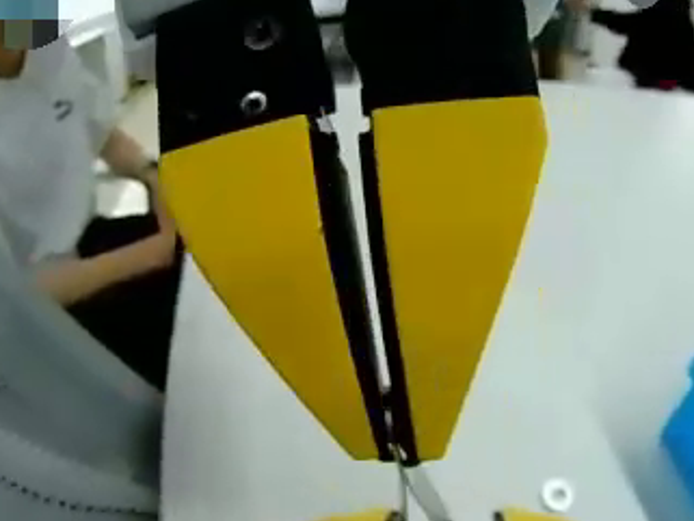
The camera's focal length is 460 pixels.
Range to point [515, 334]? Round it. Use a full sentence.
The depth of point [515, 334] is 24 centimeters.
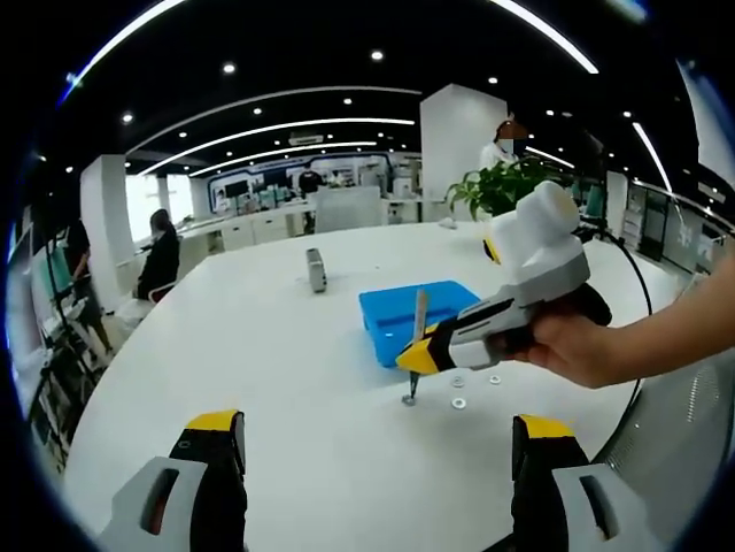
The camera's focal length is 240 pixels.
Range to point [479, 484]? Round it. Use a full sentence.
The depth of point [479, 484] is 15 centimeters.
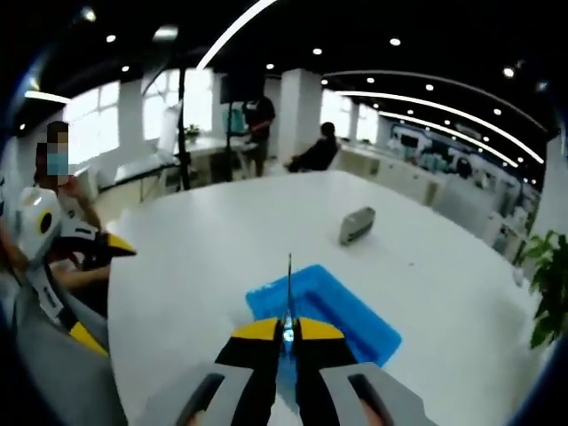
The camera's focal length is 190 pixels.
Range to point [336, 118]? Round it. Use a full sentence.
The depth of point [336, 118] is 433 centimeters.
